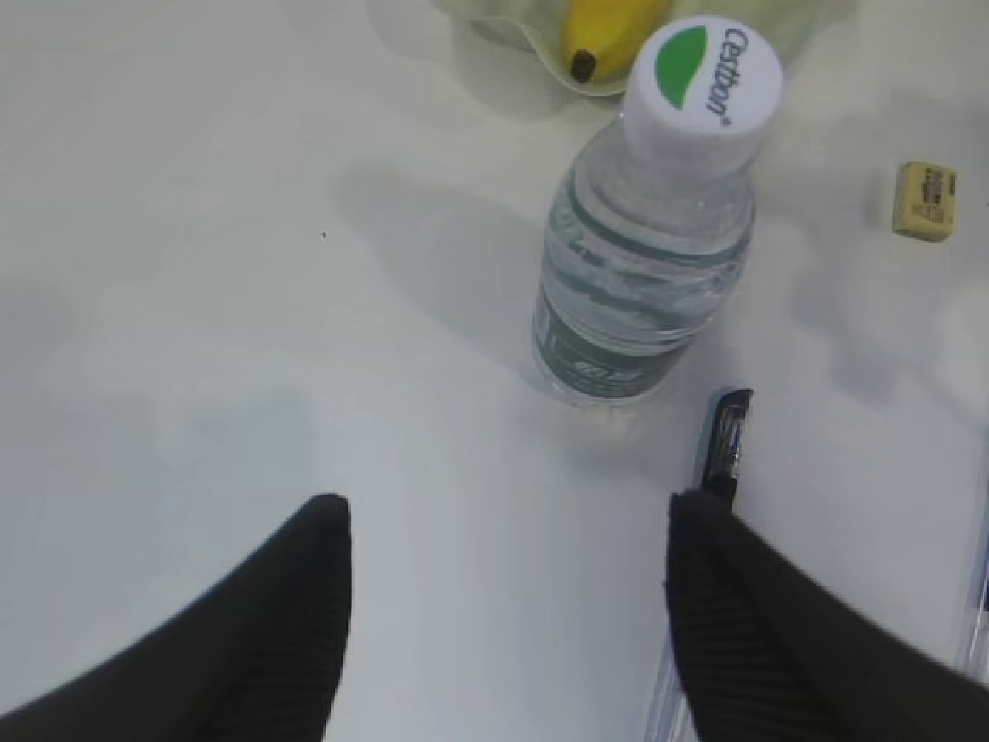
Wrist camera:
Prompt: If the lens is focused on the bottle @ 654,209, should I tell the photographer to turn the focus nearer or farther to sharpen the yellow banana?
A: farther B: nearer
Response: A

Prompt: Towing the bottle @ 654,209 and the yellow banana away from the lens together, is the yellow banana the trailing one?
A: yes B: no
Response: B

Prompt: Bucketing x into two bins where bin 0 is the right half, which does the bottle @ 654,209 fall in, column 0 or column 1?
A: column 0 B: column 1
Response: A

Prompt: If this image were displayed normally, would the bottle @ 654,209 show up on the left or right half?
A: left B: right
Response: B

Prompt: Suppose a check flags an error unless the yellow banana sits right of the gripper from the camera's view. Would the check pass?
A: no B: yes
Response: B

